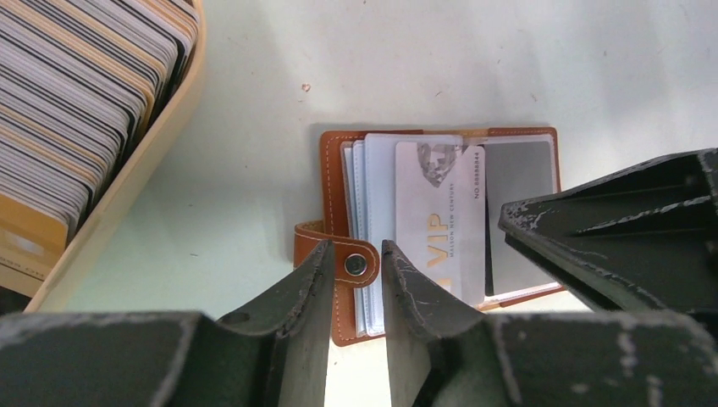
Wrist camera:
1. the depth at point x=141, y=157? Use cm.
Around 10.9 cm.
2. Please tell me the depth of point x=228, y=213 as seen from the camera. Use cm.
Somewhere near 16.0 cm.
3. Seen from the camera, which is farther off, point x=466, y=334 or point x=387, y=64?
Point x=387, y=64 is more distant.
